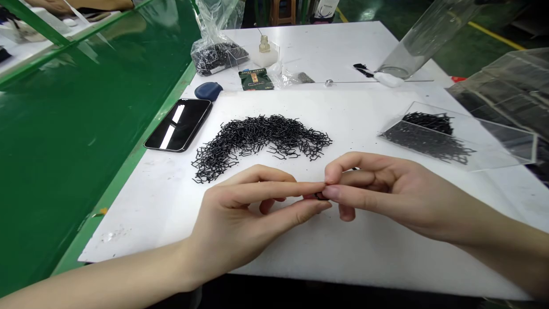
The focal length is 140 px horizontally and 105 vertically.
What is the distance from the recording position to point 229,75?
0.38 m

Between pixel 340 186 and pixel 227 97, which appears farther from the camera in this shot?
pixel 227 97

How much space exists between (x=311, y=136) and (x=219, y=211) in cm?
19.0

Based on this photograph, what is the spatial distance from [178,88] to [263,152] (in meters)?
0.35

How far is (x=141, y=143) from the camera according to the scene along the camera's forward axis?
0.26 meters

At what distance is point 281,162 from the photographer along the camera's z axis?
0.684 feet

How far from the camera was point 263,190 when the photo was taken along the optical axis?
0.350 feet

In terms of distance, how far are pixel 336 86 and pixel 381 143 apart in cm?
22.1

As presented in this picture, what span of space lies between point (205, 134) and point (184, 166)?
0.08 metres

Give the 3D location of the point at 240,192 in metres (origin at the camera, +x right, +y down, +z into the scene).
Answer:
(-0.026, 0.038, 0.104)

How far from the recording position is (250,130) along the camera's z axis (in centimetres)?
23.0

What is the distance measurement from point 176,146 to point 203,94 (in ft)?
0.55

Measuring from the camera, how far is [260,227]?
0.10m

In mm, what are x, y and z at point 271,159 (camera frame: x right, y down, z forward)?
(-5, 11, 210)

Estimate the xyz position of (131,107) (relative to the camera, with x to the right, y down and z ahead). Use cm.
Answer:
(-138.3, -59.4, 127.2)

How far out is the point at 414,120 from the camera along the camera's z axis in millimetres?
199

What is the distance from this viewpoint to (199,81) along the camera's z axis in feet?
1.20

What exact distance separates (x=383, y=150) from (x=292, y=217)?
0.20 m

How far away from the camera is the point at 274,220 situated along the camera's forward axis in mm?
105
